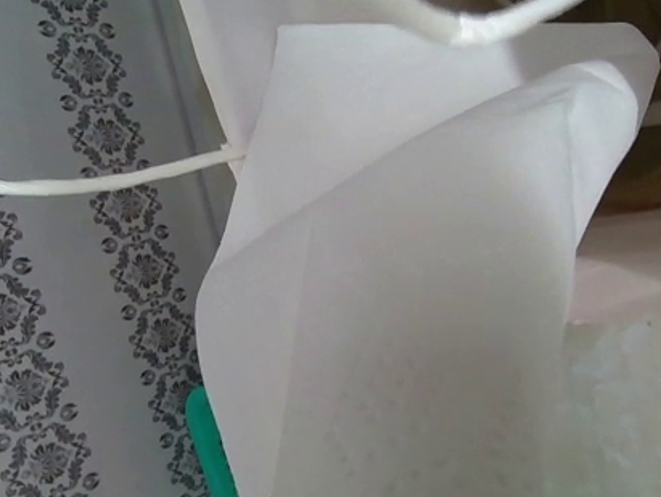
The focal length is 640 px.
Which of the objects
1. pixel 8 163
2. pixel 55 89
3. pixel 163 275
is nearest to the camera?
pixel 8 163

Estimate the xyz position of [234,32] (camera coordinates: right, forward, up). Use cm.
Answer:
(-3.0, 20.4, 6.7)

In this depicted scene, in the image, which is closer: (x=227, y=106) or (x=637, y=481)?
(x=227, y=106)

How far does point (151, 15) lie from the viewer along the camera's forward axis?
1.953 ft

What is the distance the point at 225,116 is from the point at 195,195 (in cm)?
42.6

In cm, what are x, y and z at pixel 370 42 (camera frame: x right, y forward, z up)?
(1.2, 19.6, 6.2)

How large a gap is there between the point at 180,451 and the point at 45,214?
23.7cm

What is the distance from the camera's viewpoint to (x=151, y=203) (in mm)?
573

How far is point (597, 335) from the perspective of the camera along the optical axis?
401 mm

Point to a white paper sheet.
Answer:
[412, 390]

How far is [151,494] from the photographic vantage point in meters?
0.530

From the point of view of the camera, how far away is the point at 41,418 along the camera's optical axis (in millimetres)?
468

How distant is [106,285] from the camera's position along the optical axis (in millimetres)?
528

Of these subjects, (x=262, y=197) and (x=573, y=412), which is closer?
(x=262, y=197)

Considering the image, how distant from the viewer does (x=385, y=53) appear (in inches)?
7.61

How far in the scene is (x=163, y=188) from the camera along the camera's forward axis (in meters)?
0.583

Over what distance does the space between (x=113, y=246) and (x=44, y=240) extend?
6.0cm

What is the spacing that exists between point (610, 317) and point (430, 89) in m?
0.082
